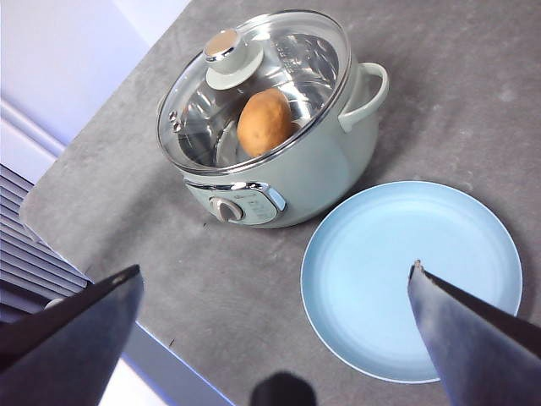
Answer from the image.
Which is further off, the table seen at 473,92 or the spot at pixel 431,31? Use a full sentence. When the table seen at 473,92 and the spot at pixel 431,31 are compared by camera distance, the farther is the spot at pixel 431,31.
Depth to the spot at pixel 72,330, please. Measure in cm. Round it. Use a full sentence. The distance from the camera to the spot at pixel 72,330 is 8 centimeters.
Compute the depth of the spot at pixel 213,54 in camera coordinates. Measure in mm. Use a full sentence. From where the picture was taken, the spot at pixel 213,54 is about 388 millimeters away.
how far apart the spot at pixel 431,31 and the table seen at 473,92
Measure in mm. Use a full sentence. The real-world distance between the spot at pixel 431,31 and the table seen at 473,92 is approximately 141 millimeters.
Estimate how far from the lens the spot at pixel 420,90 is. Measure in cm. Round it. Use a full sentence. The spot at pixel 420,90 has a depth from the camera of 50 centimeters.
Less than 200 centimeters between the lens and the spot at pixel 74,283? yes
